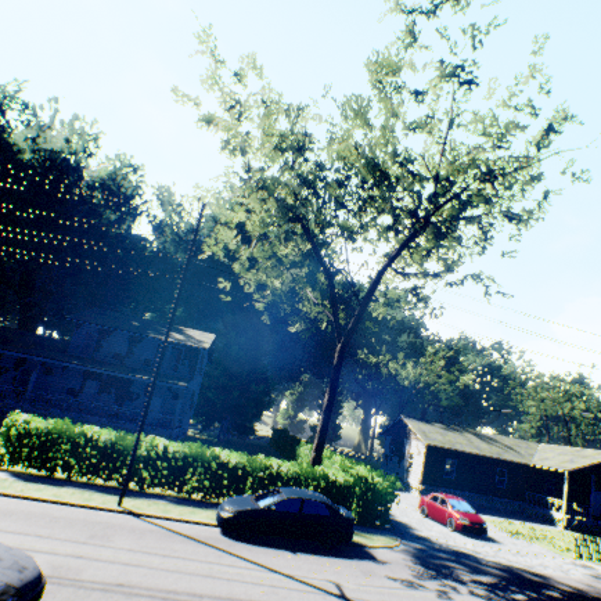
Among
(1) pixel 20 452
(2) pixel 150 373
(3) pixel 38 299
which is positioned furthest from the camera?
(3) pixel 38 299

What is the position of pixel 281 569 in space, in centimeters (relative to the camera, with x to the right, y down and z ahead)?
(-50, 773, 1225)

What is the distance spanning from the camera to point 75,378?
3735cm

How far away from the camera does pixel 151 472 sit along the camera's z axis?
1893 centimetres

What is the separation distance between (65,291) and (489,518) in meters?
51.1

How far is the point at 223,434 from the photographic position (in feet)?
185

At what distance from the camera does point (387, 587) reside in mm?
12180

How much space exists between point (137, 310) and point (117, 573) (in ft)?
198

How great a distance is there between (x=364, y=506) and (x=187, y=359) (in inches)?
915

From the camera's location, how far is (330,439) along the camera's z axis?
7637cm

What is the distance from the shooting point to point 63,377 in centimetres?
3725

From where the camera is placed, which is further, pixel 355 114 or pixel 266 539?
pixel 355 114

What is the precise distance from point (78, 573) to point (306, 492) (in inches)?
326

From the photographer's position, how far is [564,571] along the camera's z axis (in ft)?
58.7

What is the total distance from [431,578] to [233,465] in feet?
30.9

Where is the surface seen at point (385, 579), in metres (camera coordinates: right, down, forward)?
(2.63, 8.61, 12.90)

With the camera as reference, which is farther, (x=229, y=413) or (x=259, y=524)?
(x=229, y=413)

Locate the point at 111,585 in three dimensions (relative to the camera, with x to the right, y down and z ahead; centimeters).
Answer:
(-404, 618, 954)

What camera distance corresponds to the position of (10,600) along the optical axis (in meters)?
6.84

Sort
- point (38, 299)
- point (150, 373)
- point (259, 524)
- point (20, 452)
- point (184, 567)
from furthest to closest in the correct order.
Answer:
1. point (38, 299)
2. point (150, 373)
3. point (20, 452)
4. point (259, 524)
5. point (184, 567)

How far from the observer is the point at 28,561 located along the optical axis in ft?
25.6

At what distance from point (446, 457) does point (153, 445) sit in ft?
88.3

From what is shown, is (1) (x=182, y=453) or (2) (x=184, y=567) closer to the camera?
(2) (x=184, y=567)
